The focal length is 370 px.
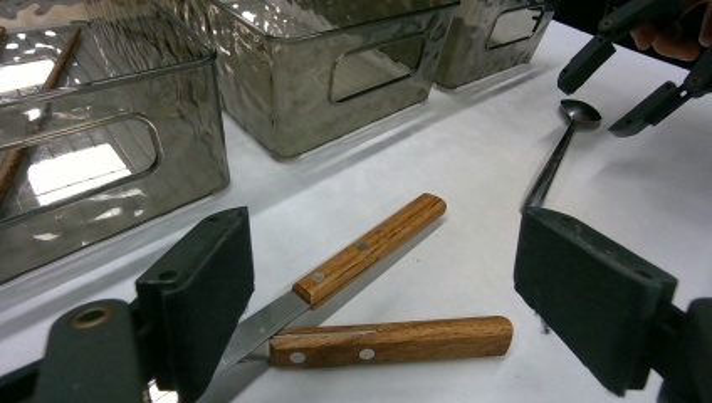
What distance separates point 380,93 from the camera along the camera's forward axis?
9.72 inches

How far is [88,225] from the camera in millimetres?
157

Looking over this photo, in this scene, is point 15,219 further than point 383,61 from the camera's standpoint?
No

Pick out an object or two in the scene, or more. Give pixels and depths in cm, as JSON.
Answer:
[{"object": "knife handles", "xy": [370, 247], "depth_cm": 17.2}]

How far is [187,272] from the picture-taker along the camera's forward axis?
0.218 ft

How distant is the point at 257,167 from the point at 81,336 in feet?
0.564

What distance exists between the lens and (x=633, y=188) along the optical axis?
254 mm

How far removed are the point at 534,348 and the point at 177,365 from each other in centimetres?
15.1

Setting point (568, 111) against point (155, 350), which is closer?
point (155, 350)

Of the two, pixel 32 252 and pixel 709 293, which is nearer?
pixel 32 252

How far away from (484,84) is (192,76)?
26.9 centimetres

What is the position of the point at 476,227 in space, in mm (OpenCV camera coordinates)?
(69, 15, 208)

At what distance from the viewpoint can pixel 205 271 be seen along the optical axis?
0.071 m

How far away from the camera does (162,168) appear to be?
166 mm

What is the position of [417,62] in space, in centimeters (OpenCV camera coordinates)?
(4.4, -9.8, 25.8)

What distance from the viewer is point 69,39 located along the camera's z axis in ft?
0.943

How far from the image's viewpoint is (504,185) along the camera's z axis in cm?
23.8
